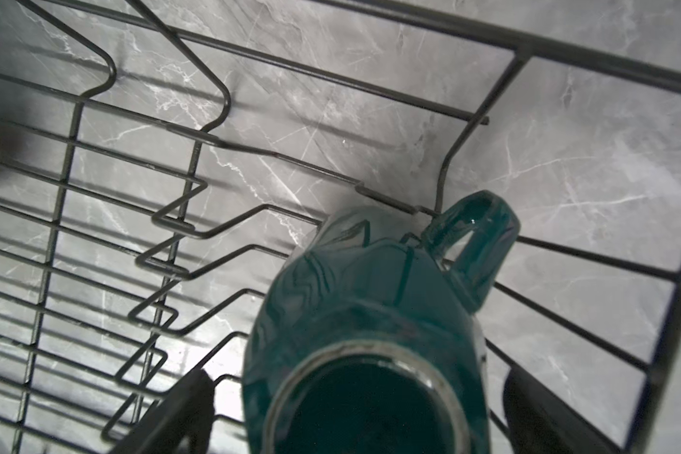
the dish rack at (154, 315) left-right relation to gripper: Left
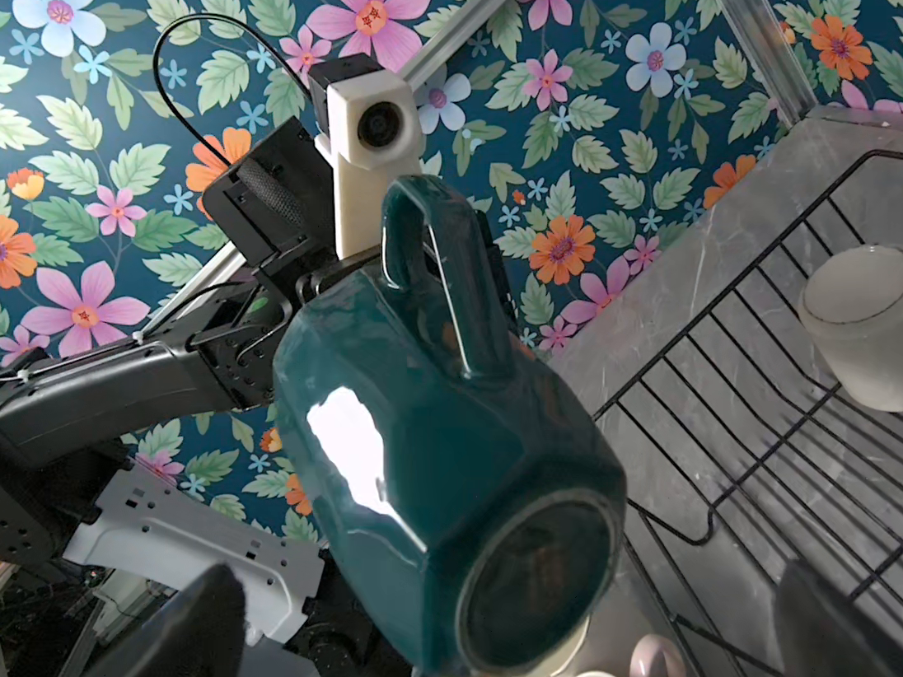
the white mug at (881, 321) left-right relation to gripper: Right
